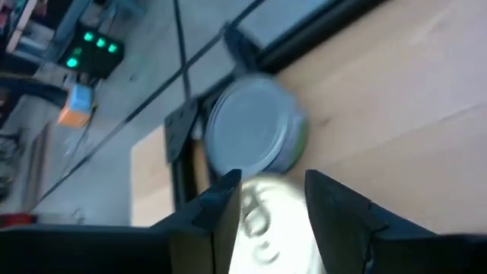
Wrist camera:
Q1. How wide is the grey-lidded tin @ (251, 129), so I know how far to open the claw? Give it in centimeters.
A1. About 9.4 centimeters across.

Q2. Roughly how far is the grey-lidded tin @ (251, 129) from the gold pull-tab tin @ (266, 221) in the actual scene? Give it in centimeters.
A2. Somewhere around 6.8 centimeters.

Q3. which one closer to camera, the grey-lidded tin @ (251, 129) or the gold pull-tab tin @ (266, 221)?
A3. The nearer one is the gold pull-tab tin.

